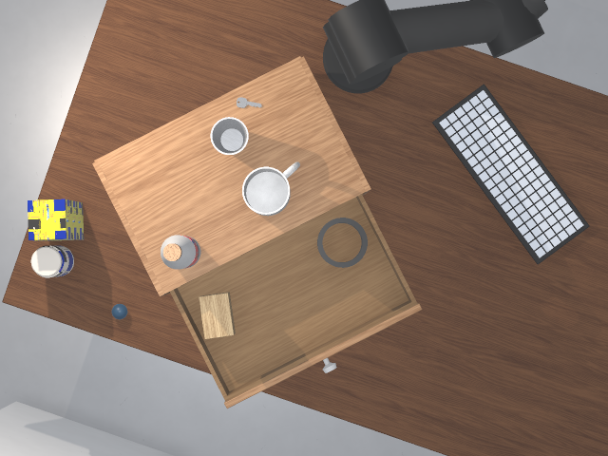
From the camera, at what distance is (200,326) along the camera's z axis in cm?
249.5

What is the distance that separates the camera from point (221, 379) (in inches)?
97.09

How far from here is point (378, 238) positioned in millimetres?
2467

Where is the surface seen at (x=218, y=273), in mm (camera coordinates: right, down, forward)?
(-166, 87, 2497)

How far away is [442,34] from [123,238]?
2.503 feet

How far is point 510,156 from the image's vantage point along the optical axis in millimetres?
2606

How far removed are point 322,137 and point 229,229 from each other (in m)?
0.243

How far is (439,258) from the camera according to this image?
261.6cm

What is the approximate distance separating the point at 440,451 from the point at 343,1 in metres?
1.205

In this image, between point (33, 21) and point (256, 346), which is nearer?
point (256, 346)

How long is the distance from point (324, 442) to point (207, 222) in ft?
3.303

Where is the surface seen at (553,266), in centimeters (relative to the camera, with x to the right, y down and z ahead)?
(50.5, 7.8, 261.6)

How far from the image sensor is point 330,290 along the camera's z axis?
2.497m

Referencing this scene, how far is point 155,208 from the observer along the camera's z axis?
2397 millimetres

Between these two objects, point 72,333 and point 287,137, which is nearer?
point 287,137

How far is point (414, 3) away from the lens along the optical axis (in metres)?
3.230

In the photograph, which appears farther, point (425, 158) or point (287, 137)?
point (425, 158)
